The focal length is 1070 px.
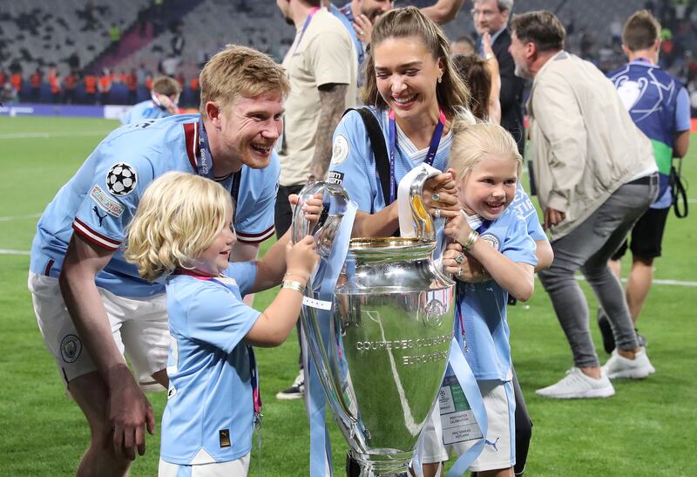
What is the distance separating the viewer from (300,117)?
591 centimetres

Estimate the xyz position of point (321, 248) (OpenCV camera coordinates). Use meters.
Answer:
(-0.06, 0.03, 2.61)

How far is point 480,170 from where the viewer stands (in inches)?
116

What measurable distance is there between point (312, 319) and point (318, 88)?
3.22 meters

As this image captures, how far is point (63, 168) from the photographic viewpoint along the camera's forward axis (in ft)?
58.2

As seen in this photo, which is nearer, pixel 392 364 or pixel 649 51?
pixel 392 364

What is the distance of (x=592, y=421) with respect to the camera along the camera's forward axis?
5230mm

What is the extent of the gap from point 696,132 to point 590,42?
920 cm

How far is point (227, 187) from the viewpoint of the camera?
3.36 metres

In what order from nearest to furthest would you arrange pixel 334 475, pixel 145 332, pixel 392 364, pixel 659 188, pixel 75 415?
1. pixel 392 364
2. pixel 145 332
3. pixel 334 475
4. pixel 75 415
5. pixel 659 188

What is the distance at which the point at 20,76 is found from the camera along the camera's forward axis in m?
42.0

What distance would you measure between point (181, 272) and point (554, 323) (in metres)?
5.09

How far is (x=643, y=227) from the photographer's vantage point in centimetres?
703

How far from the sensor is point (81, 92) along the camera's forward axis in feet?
129

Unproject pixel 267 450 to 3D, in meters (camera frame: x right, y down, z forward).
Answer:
(-0.36, 0.94, 4.79)

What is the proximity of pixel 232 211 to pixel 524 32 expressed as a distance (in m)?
3.44

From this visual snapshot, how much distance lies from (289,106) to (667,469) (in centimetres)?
278

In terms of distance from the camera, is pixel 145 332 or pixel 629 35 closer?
pixel 145 332

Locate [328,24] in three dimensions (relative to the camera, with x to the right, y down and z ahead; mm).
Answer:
(-111, -1152, 5801)

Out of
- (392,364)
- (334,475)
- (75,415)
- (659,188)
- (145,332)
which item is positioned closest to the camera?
(392,364)

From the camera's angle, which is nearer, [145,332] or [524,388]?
[145,332]

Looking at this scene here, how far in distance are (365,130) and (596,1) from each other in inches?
1494

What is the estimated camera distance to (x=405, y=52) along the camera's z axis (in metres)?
3.03
